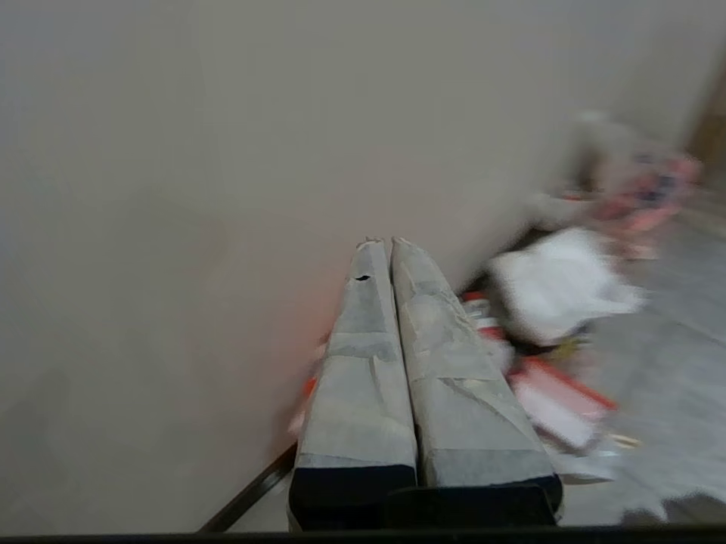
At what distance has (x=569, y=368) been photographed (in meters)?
1.009

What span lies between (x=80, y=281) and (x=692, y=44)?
1.321m

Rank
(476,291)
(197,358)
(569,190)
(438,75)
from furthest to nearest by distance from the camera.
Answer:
(569,190)
(476,291)
(438,75)
(197,358)

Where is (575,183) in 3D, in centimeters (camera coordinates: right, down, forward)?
(55.8, -23.3, 132.5)

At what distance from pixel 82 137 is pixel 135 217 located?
0.080 m

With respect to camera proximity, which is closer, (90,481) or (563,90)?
(90,481)

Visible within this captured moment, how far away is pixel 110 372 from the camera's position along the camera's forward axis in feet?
1.525

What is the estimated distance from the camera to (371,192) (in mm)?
655

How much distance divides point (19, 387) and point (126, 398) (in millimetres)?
111

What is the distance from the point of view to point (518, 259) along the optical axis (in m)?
1.017

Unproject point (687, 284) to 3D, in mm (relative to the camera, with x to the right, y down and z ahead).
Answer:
(757, 30, 1182)

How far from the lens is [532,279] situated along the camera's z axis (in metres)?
1.005

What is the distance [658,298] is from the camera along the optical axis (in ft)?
3.760

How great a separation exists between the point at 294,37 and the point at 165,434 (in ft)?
1.495

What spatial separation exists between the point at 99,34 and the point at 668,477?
1000mm

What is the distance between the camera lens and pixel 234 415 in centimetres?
65.7

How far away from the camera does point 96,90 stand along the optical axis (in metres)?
0.342

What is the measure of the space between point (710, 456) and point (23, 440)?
3.353ft

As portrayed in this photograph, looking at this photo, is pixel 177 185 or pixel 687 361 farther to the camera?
pixel 687 361

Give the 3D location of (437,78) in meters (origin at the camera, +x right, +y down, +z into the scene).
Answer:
(0.095, -0.249, 0.647)

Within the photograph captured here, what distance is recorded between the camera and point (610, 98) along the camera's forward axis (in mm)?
1248

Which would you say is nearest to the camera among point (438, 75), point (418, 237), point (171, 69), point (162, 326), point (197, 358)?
point (171, 69)

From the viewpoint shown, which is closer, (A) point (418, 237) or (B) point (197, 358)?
(B) point (197, 358)
